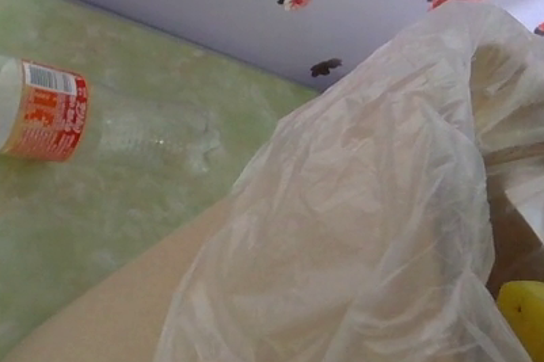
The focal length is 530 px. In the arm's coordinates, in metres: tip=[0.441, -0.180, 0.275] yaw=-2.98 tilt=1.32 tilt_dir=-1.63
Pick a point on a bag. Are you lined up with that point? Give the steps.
Bag: at (391, 231)
Spot straight below the gripper: below the image
Error right in the image ≈ 0.013 m
Error up in the image ≈ 0.003 m
Image right, in the arm's axes = (cos(yaw), sin(yaw)) = (cos(-2.98), sin(-2.98)) = (-0.987, -0.161)
Image up, in the arm's axes = (-sin(yaw), cos(yaw)) = (0.161, -0.987)
Move = error right * image right + error up * image up = 0.013 * (-0.987, -0.161) + 0.003 * (0.161, -0.987) = (-0.012, -0.005) m
New position = tip + move = (0.441, -0.180) + (-0.012, -0.005) = (0.429, -0.185) m
Length of the move = sqrt((-0.012)^2 + (-0.005)^2) = 0.013 m
Lined up (within 0.02 m)? 0.013 < 0.02, so yes
